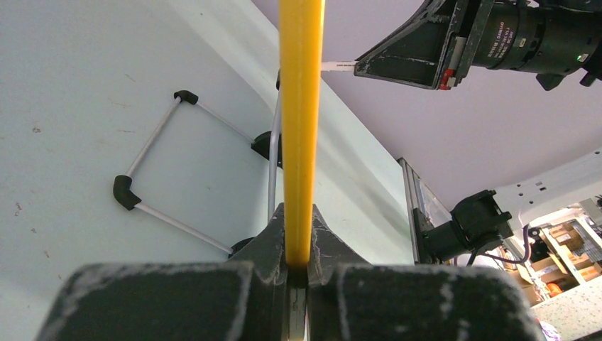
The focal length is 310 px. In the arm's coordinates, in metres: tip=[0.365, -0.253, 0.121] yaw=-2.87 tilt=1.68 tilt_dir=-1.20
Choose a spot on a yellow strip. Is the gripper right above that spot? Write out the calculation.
Yellow strip: pixel (295, 18)
Spot straight below the gripper: (182, 296)
Gap right in the picture ≈ -0.067 m (as if seen from straight overhead; perspective puts the point's pixel right of the landing spot)
Gap up in the picture ≈ -0.047 m (as if seen from straight overhead; perspective puts the point's pixel above the landing spot)
Picture right, in the arm's axes = (cos(yaw), sin(yaw)) = (cos(-2.87), sin(-2.87)) = (-0.963, -0.268)
Picture up, in the arm's axes = (-sin(yaw), cos(yaw)) = (0.268, -0.963)
Move = gap right · picture right + gap up · picture up = -0.067 · (-0.963, -0.268) + (-0.047) · (0.268, -0.963) = (0.052, 0.063) m
Goal = tip + move = (0.365, -0.253) + (0.052, 0.063) = (0.417, -0.190) m
Length of the move = √(0.052² + 0.063²) = 0.082 m
Lined up (within 0.02 m)? 0.082 ≥ 0.02, so no
